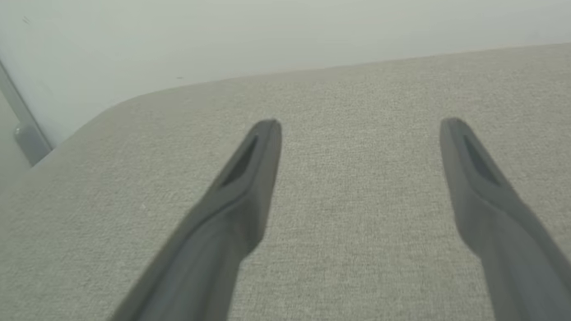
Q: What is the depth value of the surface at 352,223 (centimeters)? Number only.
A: 27.3
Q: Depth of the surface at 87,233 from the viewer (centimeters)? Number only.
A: 34.9
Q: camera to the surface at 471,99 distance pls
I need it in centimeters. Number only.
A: 34.9
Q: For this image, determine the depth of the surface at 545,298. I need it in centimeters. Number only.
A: 5.7
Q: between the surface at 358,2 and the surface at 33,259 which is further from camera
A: surface at 358,2
